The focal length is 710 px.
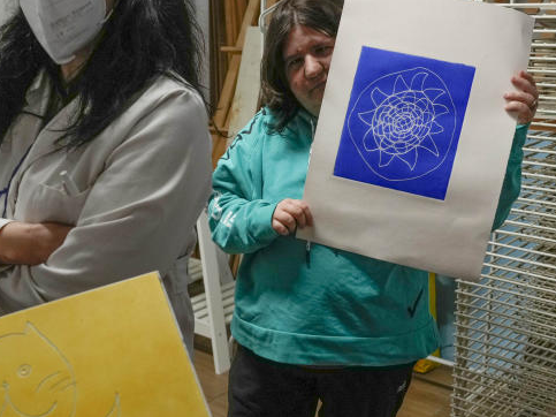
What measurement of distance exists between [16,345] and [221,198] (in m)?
0.87

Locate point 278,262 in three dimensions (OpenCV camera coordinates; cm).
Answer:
(0, 11, 150)

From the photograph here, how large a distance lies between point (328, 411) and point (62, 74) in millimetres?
906

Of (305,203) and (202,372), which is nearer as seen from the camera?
(305,203)

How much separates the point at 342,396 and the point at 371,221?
42 centimetres

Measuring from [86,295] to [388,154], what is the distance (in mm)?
728

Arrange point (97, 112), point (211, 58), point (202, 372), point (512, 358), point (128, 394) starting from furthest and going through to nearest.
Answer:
point (211, 58)
point (202, 372)
point (512, 358)
point (97, 112)
point (128, 394)

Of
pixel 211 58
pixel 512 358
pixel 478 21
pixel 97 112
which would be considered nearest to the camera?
pixel 97 112

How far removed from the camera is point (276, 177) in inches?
60.5

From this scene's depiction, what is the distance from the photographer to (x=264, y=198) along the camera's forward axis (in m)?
1.55

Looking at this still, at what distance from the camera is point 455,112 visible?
132 cm

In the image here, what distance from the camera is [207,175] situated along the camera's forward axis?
109 cm

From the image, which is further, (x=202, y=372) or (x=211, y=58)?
(x=211, y=58)

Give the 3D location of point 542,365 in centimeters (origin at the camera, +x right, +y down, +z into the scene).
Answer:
(70, 42, 197)

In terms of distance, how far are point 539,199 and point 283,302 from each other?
0.82 metres

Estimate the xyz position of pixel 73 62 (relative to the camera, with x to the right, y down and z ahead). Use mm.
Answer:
(-344, -245, 1156)

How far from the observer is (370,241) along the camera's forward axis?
1344 millimetres

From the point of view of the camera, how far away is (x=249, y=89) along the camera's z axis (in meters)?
3.20

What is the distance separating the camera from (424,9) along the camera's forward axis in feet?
4.28

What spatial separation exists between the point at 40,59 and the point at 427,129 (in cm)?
71

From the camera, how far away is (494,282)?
2.07 m

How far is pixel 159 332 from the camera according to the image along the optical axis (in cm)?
76

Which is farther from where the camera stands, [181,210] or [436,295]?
[436,295]
